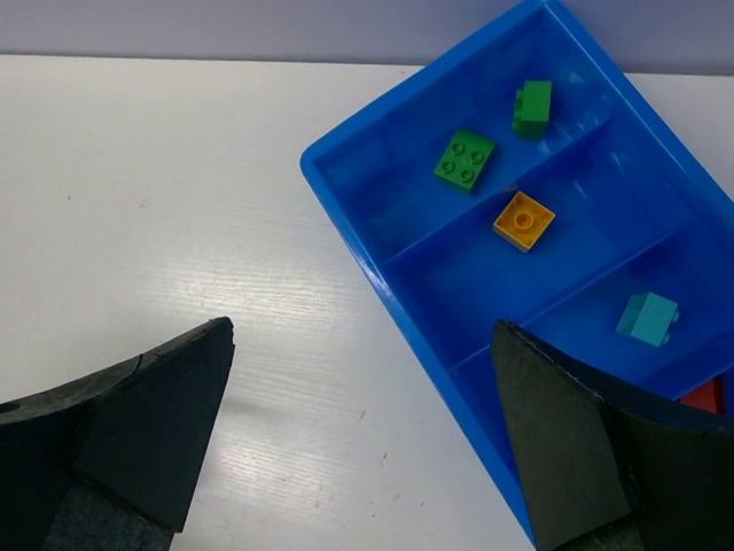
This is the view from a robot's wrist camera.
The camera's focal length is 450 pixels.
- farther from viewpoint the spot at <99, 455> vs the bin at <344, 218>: the bin at <344, 218>
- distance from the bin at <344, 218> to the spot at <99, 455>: 224 mm
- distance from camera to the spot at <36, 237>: 433 mm
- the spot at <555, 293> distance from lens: 338 mm
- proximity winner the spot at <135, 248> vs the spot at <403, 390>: the spot at <403, 390>
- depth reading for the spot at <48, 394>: 85 mm
